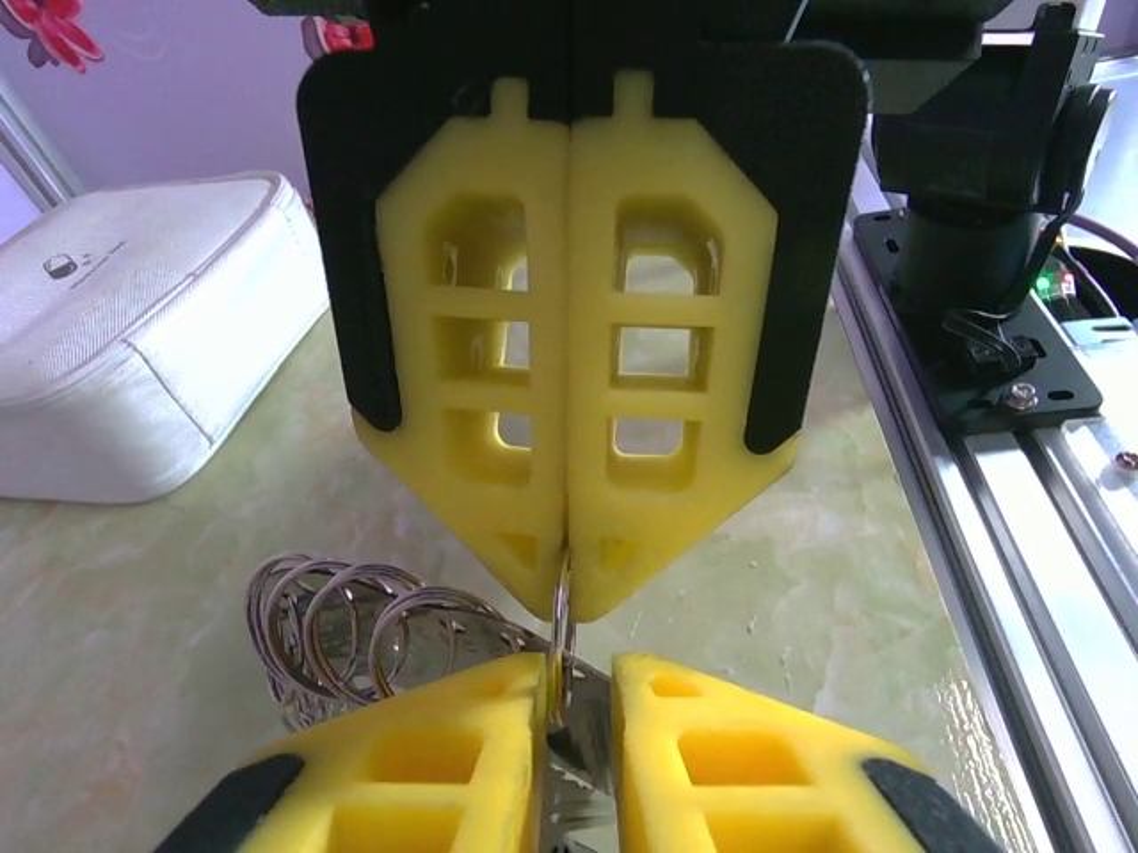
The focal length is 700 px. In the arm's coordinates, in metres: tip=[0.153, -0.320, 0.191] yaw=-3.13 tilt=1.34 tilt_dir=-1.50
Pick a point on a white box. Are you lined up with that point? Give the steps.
White box: pixel (155, 302)
Spot straight below the gripper: (577, 644)
Offset right in the picture ≈ -0.278 m
Offset up in the picture ≈ 0.295 m
Picture right, in the arm's axes = (cos(yaw), sin(yaw)) = (cos(-3.13), sin(-3.13)) = (-1.000, -0.012)
Picture up, in the arm's axes = (-sin(yaw), cos(yaw)) = (0.012, -1.000)
Move = offset right · picture right + offset up · picture up = -0.278 · (-1.000, -0.012) + 0.295 · (0.012, -1.000) = (0.282, -0.292) m
Goal = tip + move = (0.153, -0.320) + (0.282, -0.292) = (0.435, -0.612) m
Length of the move = √(0.282² + (-0.292)²) = 0.406 m
Lined up (within 0.02 m)? 0.406 ≥ 0.02, so no
